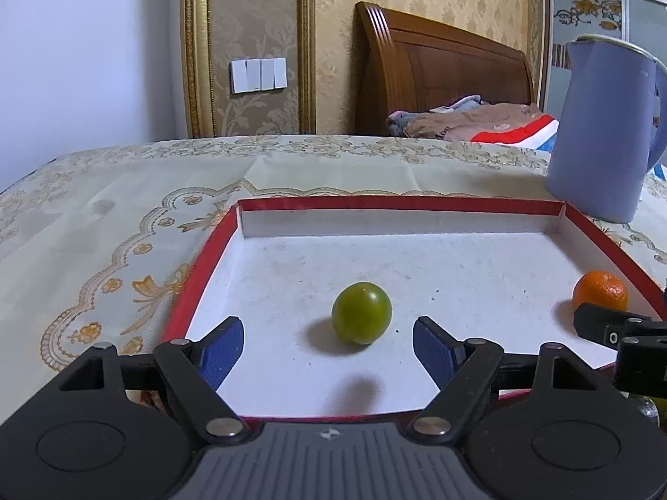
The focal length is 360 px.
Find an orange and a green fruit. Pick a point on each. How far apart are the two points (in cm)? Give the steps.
Orange: at (601, 289), depth ~ 18.4 cm
Green fruit: at (362, 310), depth ~ 18.3 cm
Gap across the image ~ 16.5 cm
Depth gap = 18.4 - 18.3 = 0.1 cm
Straight-line distance = sqrt(gap across the image**2 + depth gap**2) = sqrt(16.5**2 + 0.1**2) = 16.5 cm
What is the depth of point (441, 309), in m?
0.22
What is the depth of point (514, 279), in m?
0.24
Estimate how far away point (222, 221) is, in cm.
25.0
